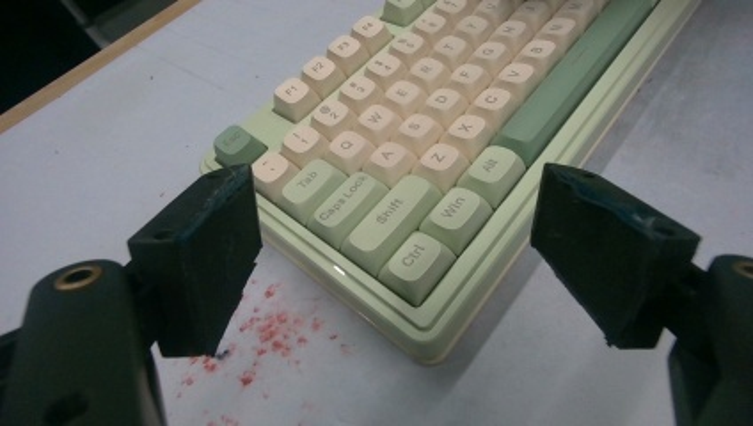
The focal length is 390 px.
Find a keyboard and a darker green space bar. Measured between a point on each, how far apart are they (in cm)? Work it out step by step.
Keyboard: pixel (466, 91), depth ≈ 17.1 cm
Darker green space bar: pixel (526, 134), depth ≈ 15.0 cm
Gap in the image plane ≈ 3.0 cm
Depth gap = 17.1 - 15.0 = 2.1 cm
Distance = √(gap in the image plane² + depth gap²) = √(3.0² + 2.1²) = 3.7 cm
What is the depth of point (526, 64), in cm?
16.9
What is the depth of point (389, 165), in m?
0.153
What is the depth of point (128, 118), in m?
0.284
